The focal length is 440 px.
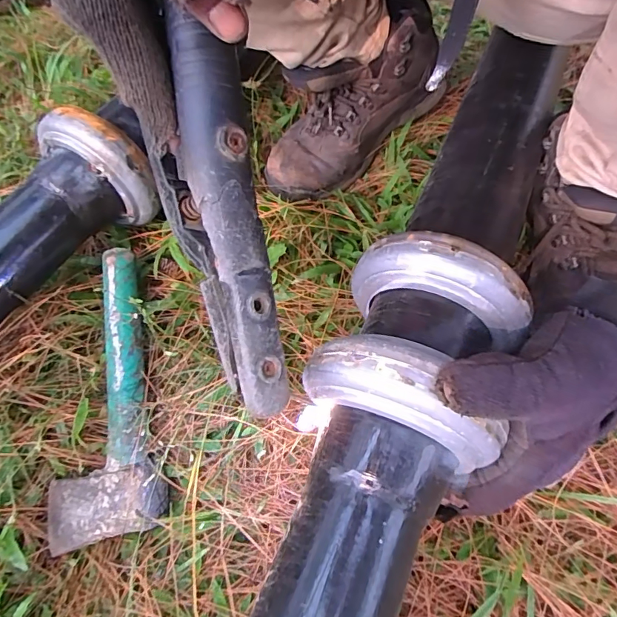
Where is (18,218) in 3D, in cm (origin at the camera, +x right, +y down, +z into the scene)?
(-26.1, -8.1, 39.5)

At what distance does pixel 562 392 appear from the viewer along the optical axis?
0.22m

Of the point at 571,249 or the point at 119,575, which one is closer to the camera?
the point at 119,575

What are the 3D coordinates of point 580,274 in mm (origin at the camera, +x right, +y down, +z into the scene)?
(242, -30, 384)

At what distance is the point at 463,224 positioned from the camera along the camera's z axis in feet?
1.06

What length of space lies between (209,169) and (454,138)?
9.94 inches

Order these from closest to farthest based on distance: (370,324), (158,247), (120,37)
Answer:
(120,37)
(370,324)
(158,247)

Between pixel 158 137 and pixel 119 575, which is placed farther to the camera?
pixel 119 575

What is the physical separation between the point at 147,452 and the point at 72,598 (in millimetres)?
115

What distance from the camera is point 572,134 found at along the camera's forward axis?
32.4 cm

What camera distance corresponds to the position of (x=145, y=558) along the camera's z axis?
0.34 metres

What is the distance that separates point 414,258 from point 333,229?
215 mm

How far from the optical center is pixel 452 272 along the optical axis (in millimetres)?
275

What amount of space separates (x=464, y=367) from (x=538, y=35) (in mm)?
297

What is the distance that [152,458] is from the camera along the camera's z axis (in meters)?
0.36

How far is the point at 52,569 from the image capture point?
35.5cm

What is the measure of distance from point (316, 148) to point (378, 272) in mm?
279

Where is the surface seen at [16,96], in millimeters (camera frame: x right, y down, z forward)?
(-421, -306, 633)

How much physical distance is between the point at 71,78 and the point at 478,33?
63.2cm

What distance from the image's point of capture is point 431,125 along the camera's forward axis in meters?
0.54

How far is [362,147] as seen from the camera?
525 millimetres

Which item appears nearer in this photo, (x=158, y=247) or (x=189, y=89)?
(x=189, y=89)

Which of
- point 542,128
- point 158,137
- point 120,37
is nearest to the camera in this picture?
point 120,37
